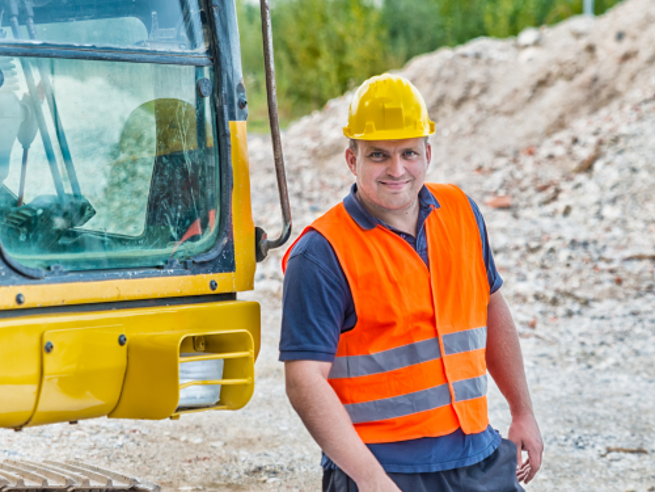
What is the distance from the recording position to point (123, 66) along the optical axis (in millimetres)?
2688

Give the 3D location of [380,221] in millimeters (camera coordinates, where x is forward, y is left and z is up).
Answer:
(2664, -128, 60)

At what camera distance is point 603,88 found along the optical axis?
14.8m

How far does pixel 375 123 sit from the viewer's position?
2.60 metres

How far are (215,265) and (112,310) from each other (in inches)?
12.5

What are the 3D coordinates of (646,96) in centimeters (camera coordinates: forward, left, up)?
(1352, -394, 185)

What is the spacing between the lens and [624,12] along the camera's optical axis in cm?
1576

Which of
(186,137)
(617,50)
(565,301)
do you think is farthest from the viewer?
(617,50)

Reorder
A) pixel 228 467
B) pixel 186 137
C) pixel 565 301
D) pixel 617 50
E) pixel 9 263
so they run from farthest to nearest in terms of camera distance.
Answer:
pixel 617 50, pixel 565 301, pixel 228 467, pixel 186 137, pixel 9 263

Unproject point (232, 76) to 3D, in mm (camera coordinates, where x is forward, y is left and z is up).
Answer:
(2858, 241, 431)

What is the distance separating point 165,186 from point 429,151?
658 mm

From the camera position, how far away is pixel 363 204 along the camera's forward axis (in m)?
2.67

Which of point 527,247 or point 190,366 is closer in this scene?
point 190,366

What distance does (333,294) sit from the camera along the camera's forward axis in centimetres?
251

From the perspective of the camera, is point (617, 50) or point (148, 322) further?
point (617, 50)

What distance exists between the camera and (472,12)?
2421 centimetres

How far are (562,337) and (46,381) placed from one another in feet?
19.6

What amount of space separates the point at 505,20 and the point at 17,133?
2102 cm

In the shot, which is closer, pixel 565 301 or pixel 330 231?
pixel 330 231

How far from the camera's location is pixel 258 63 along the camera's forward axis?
2565 cm

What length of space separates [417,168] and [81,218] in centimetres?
79

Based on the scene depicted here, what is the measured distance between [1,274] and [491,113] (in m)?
13.8

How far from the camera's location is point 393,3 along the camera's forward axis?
77.2 ft
